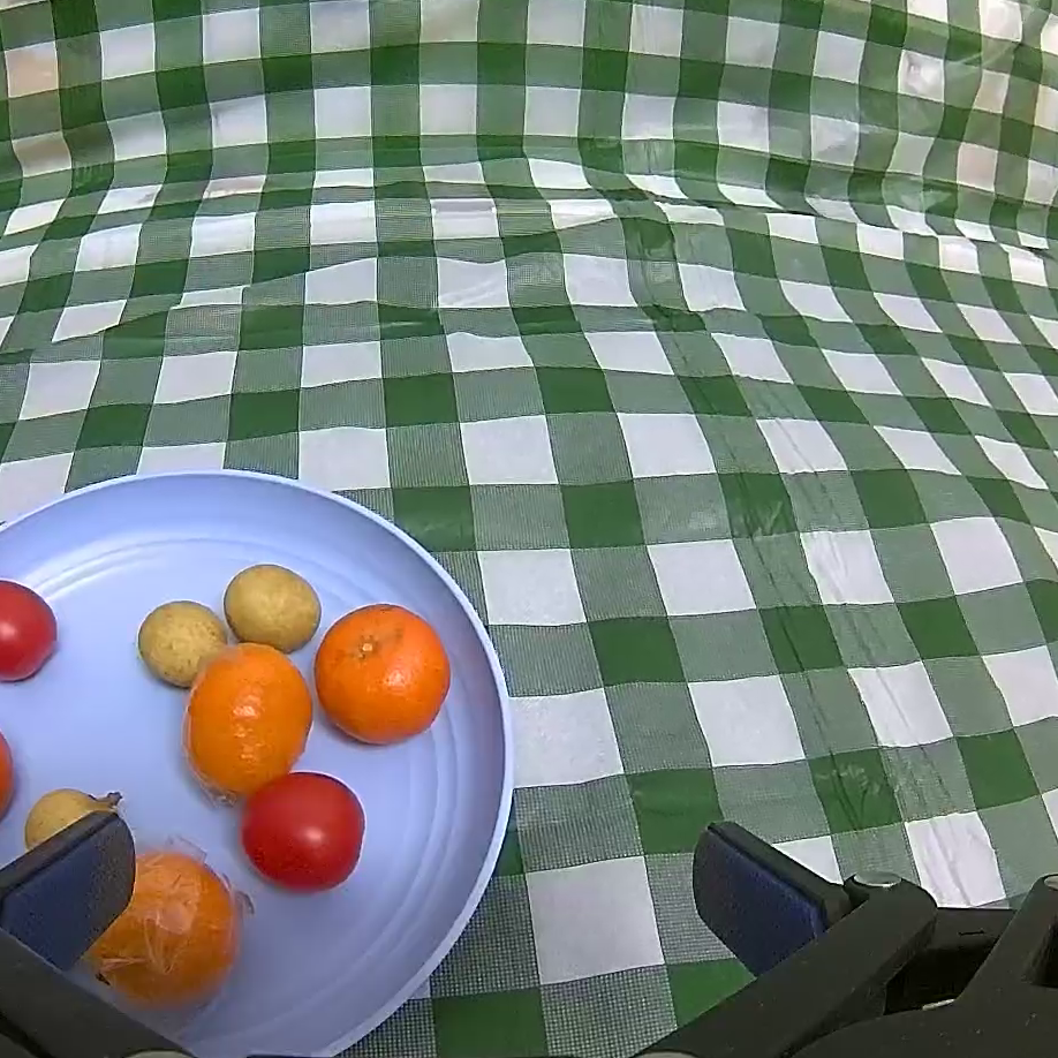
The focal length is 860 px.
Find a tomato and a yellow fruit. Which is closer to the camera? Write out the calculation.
Tomato: pixel (303, 824), depth ≈ 20.6 cm
Yellow fruit: pixel (271, 605), depth ≈ 25.1 cm
Compare the depths: 20.6 < 25.1
Answer: tomato
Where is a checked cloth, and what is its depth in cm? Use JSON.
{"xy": [770, 257], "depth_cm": 39.8}
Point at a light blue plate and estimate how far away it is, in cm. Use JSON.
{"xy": [329, 965], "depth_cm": 20.3}
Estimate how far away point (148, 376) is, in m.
0.34
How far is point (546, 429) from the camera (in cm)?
32.0
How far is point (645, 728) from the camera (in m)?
0.25
